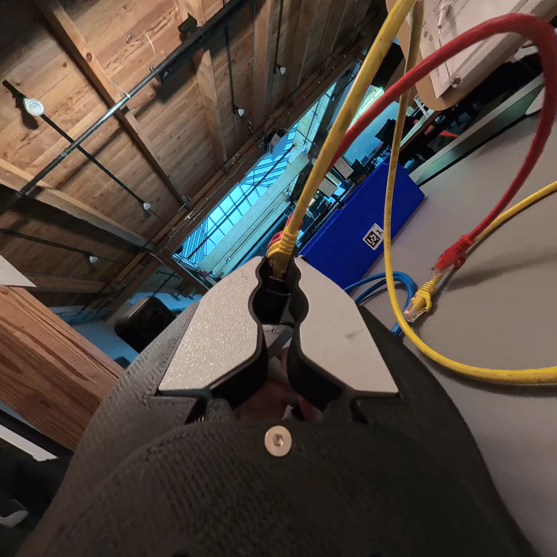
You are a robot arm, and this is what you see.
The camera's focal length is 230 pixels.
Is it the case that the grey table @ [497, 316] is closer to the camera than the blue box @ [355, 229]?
Yes.
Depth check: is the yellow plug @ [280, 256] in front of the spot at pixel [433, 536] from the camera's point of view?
No.
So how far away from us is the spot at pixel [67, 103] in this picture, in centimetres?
Roughly 229.9 cm.
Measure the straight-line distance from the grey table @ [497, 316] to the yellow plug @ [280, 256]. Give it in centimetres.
14.2 cm or so.
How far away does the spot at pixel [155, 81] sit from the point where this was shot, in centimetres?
Depth: 285.5 cm.
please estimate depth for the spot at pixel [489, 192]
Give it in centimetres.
Somewhere near 26.2 cm.
